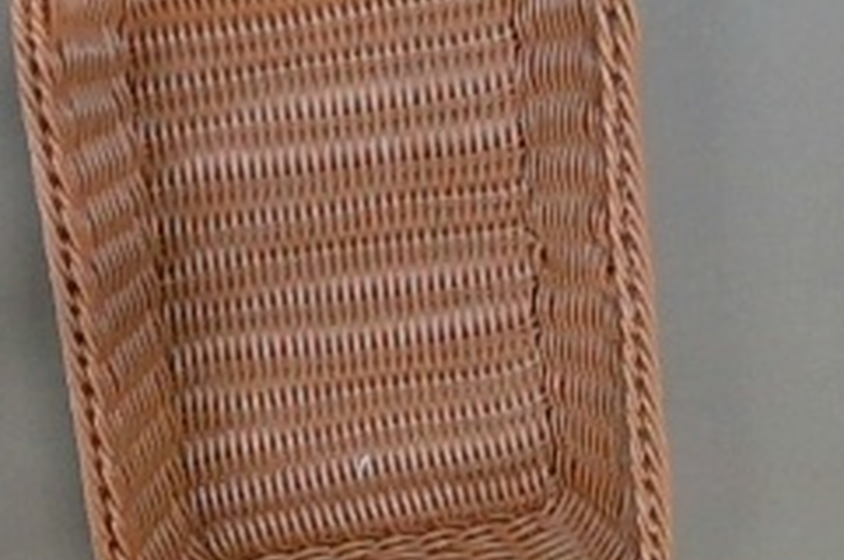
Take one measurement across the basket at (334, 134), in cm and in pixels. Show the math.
Real span ≈ 24.2 cm
Edge pixels: (59, 315), (647, 241)
Span in pixels = √((647 − 59)² + (315 − 241)²) = 593 px
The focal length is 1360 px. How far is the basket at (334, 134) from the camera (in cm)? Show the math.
Distance = focal length × real span / span in pixels = 1360 × 24.2 / 593 = 55.5 cm
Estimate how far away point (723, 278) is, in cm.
61.0
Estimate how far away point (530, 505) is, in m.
0.630
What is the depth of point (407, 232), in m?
0.606
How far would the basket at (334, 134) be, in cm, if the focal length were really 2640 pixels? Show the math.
Distance = focal length × real span / span in pixels = 2640 × 24.2 / 593 = 107.7 cm
